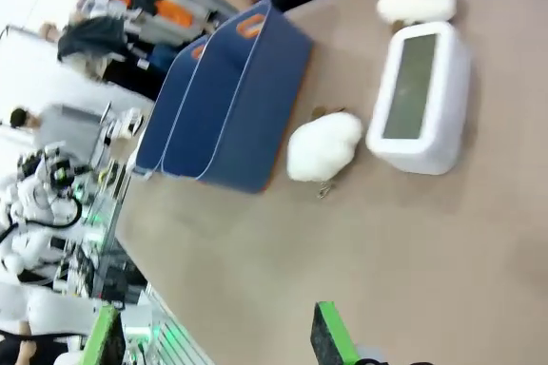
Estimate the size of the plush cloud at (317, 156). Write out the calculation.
Physical size ≈ 8.1 cm
Endpoints: (308, 181), (335, 112)
Apparent size = √((335 - 308)² + (181 - 112)²) = 74 px
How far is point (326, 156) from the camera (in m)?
0.339
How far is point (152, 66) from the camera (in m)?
2.226
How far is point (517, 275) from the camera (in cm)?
19.0
